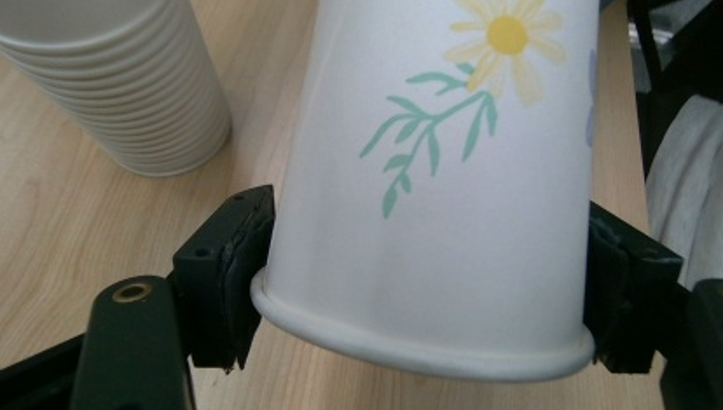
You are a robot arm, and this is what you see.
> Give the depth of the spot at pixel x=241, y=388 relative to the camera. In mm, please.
173
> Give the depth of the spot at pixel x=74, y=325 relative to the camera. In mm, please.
178
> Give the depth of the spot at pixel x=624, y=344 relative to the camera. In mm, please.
67
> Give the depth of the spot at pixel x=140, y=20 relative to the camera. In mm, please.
132
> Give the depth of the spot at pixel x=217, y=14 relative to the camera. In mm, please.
261
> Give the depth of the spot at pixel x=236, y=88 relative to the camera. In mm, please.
239
